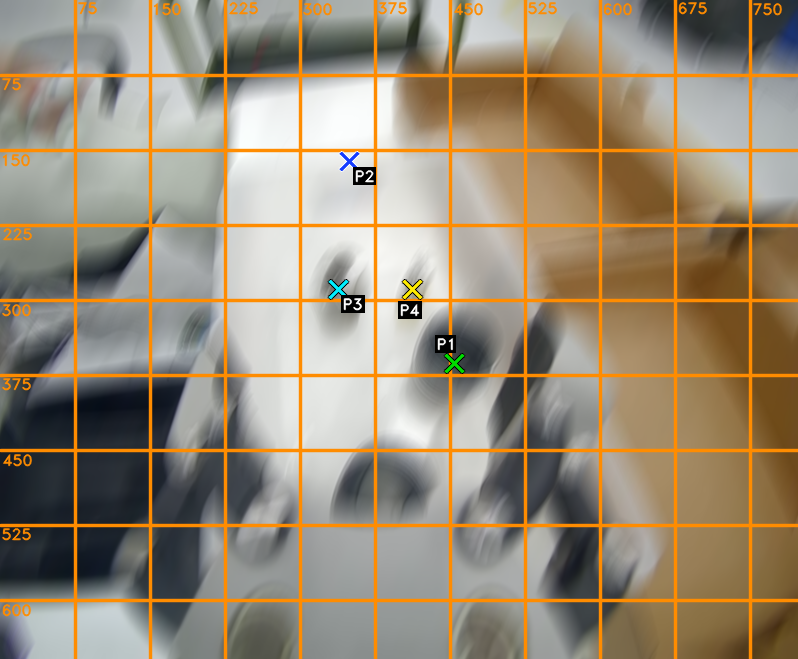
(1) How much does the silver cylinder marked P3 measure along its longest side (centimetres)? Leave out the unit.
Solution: 5.8
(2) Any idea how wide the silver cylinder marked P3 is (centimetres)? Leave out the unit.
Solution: 3.4
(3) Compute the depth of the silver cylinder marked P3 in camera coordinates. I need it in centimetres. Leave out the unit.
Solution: 23.3
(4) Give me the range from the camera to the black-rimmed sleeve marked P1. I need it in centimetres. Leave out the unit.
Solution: 24.9
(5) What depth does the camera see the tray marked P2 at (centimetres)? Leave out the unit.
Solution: 23.3
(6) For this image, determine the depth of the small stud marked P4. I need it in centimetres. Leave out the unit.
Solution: 24.0
